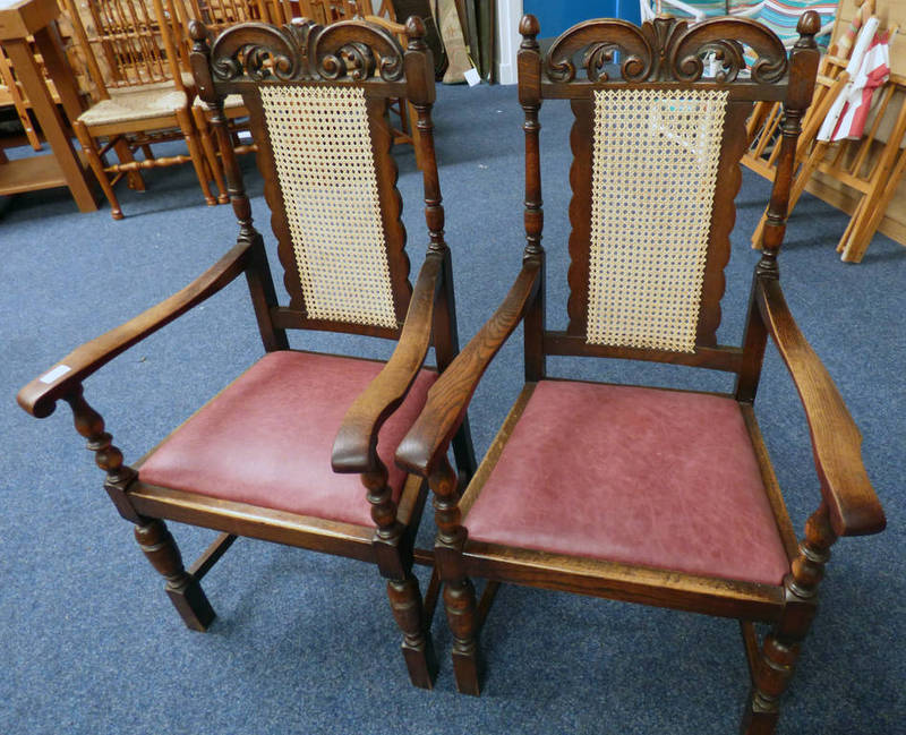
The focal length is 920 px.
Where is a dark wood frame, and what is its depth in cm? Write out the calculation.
Location: (765, 318)
Endpoints: (663, 18), (748, 732)
Apparent size = sqrt((748 - 663)**2 + (732 - 18)**2) = 719 px
Real size ~ 106.9 cm
Distance = focal length * real size / apparent size = 920 * 106.9 / 719 = 136.8 cm
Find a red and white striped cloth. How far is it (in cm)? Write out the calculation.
Location: (859, 85)
Endpoints: (831, 142), (877, 18)
Apparent size = sqrt((877 - 831)**2 + (142 - 18)**2) = 132 px
Real size ~ 37.6 cm
Distance = focal length * real size / apparent size = 920 * 37.6 / 132 = 262.1 cm
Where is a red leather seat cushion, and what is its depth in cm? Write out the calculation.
Location: (633, 483)
Endpoints: (499, 460), (769, 505)
Apparent size = sqrt((769 - 499)**2 + (505 - 460)**2) = 274 px
Real size ~ 41.4 cm
Distance = focal length * real size / apparent size = 920 * 41.4 / 274 = 139.0 cm
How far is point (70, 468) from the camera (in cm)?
217.3
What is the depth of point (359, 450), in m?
1.24
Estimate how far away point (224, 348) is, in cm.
261.0
